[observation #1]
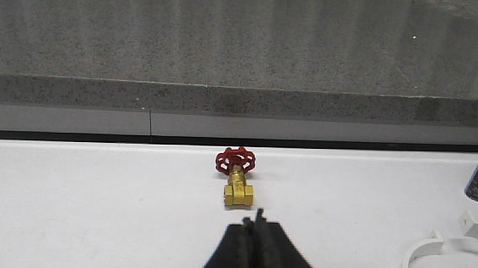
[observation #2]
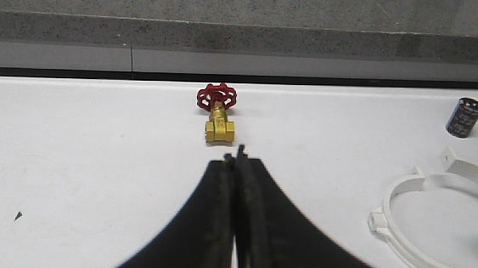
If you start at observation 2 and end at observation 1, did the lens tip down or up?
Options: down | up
up
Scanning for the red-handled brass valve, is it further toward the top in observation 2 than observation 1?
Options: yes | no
yes
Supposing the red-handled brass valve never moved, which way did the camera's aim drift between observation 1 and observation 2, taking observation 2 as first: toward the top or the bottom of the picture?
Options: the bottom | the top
the top
